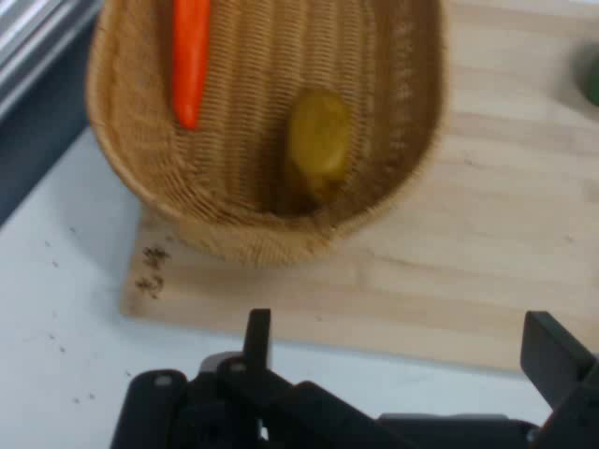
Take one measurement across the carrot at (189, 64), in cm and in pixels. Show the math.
True size ~ 2.6 cm
Endpoints: (173, 64), (206, 64)
Apparent size = 206 - 173 = 33 px
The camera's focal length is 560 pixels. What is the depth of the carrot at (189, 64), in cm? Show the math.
Distance from the camera = focal length * true size / apparent size = 560 * 2.6 / 33 = 44.1 cm
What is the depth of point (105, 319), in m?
0.42
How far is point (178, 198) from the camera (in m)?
0.42
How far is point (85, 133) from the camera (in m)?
0.47
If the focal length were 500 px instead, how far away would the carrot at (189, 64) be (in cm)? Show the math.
Distance from the camera = focal length * true size / apparent size = 500 * 2.6 / 33 = 39.4 cm
